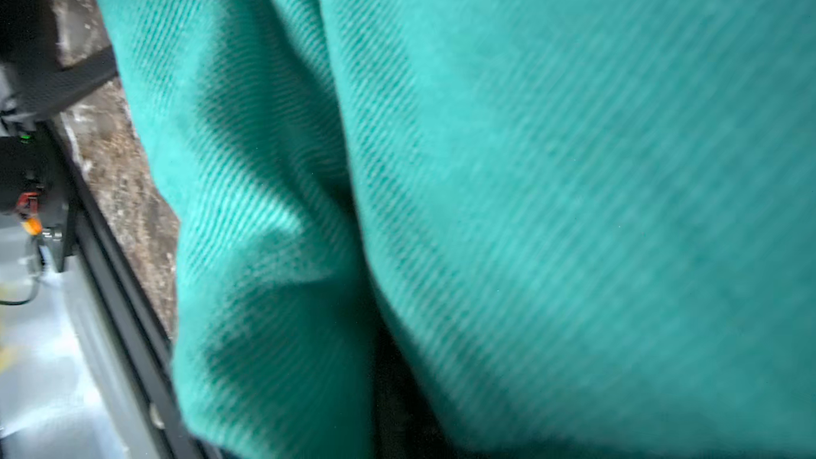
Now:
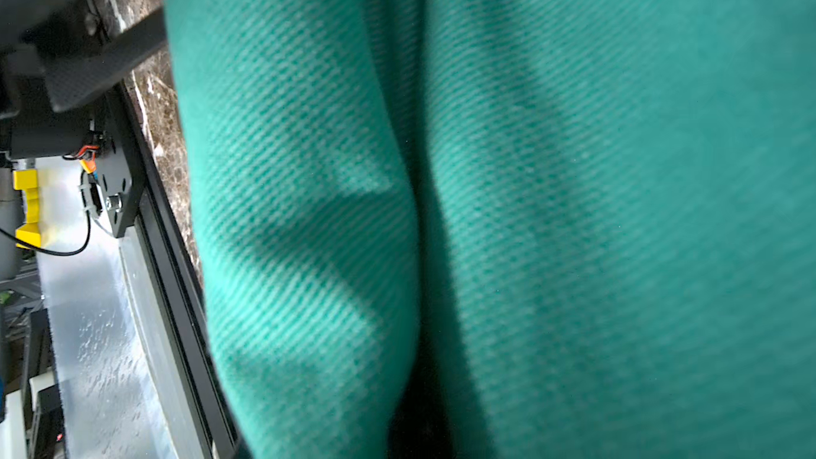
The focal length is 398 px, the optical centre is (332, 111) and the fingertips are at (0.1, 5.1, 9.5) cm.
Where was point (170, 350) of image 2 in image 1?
[117, 364]
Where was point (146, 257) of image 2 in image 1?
[87, 280]
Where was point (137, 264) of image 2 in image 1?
[80, 290]
